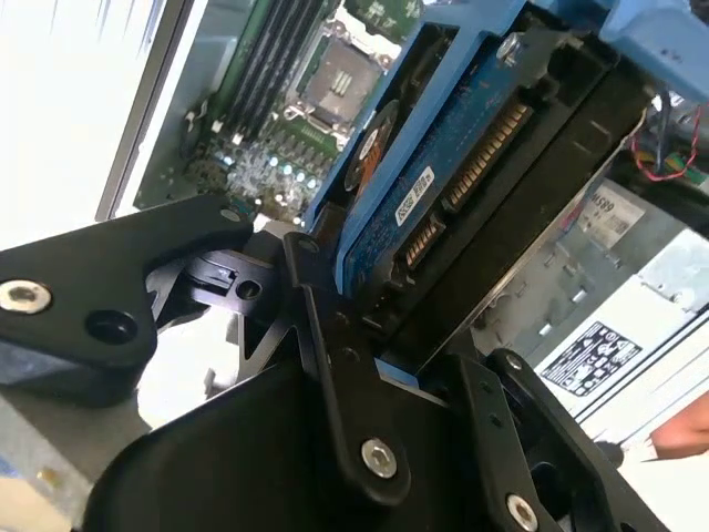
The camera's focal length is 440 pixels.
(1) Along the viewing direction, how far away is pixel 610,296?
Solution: about 12.6 inches
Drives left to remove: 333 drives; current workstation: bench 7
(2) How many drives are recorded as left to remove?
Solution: 333 drives
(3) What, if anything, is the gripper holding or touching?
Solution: The gripper appears to be holding the hard drive in its blue carrier.
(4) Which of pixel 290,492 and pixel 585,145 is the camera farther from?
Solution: pixel 585,145
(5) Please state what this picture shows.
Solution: The picture shows a black gripper at a hard drive in a blue carrier, with the inside of an open computer behind it.
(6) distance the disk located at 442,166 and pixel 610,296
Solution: about 11.1 inches
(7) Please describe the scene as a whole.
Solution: A black mechanical gripper with visible metal screws occupies the lower part of the view, with a drive in a blue carrier just beyond it. Behind them is an open computer case with a green circuit board, metal panels and a white label bearing a square black-and-white code. Part of a person's skin is visible at the right edge.
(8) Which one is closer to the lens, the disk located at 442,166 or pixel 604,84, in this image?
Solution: pixel 604,84
